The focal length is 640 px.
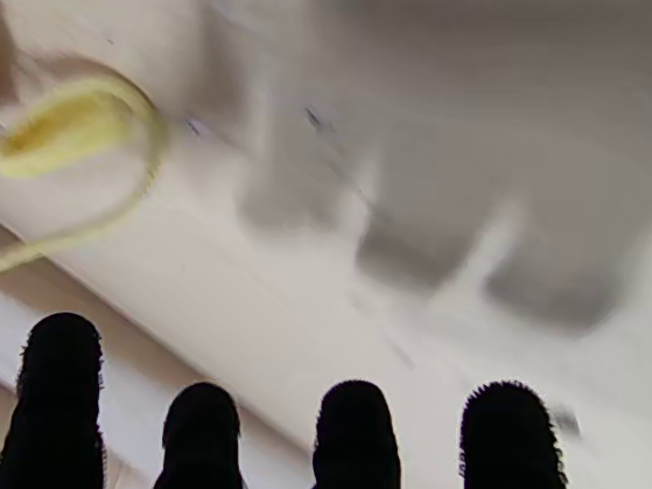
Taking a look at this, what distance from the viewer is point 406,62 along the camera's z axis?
0.115 metres

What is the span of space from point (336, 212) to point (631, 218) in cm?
7.3

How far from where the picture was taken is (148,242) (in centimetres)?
29.7

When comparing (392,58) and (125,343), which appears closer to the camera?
(392,58)

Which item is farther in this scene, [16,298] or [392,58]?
[16,298]

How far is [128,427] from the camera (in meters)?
0.417

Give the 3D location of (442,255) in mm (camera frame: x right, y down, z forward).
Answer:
(27, 2, 160)

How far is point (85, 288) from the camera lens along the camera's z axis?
460 mm

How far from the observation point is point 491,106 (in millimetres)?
114

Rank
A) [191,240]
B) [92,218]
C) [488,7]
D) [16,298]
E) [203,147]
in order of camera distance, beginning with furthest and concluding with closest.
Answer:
[16,298] > [92,218] > [191,240] > [203,147] > [488,7]

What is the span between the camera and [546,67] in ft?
0.334

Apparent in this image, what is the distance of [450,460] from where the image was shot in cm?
29.0

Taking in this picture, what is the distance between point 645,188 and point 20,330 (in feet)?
1.387

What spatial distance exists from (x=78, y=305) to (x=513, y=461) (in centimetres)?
38.8

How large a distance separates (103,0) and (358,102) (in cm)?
7.4

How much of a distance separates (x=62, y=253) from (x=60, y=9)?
0.976 feet

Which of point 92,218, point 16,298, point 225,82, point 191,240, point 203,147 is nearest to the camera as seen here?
point 225,82

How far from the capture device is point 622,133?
0.343 feet

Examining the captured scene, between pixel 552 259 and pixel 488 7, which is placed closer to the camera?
pixel 488 7

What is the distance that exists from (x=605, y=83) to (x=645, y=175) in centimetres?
1.8

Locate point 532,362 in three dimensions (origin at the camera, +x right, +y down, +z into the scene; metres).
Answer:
(0.052, 0.030, 0.178)

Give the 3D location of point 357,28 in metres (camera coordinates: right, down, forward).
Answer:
(0.005, -0.039, 0.115)

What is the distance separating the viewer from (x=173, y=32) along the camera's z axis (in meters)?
0.146
